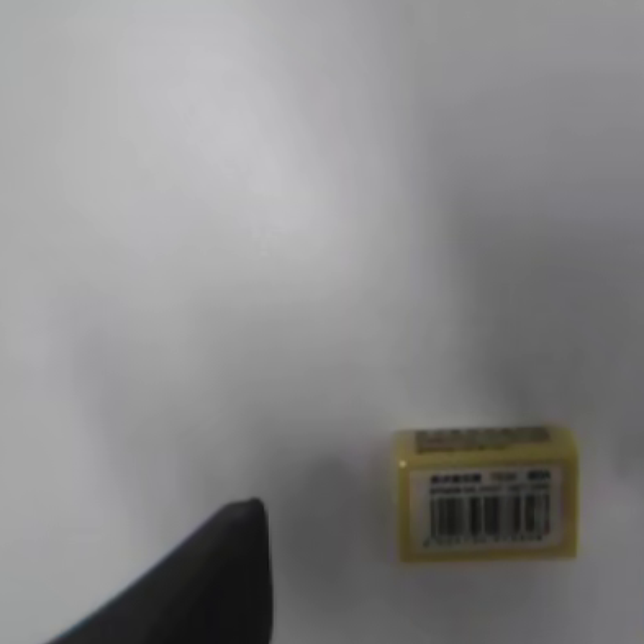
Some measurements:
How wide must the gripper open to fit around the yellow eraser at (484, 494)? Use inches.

1.2

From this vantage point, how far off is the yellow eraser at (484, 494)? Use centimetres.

13.9

